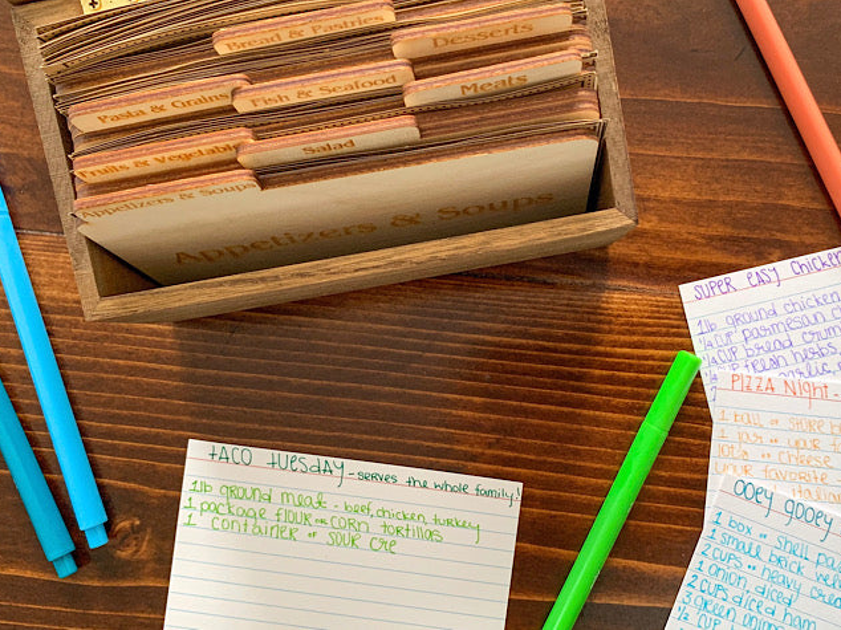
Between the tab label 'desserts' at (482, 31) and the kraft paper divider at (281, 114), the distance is 6 cm.
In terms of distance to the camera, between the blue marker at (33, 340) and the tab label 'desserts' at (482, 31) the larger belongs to the blue marker.
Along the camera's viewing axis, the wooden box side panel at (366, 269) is 36 cm out.
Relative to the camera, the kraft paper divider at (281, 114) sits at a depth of 33 cm.
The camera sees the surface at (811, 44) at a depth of 44 cm.
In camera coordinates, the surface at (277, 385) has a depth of 43 cm.
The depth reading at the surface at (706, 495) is 43 cm.
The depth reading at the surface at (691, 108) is 44 cm.
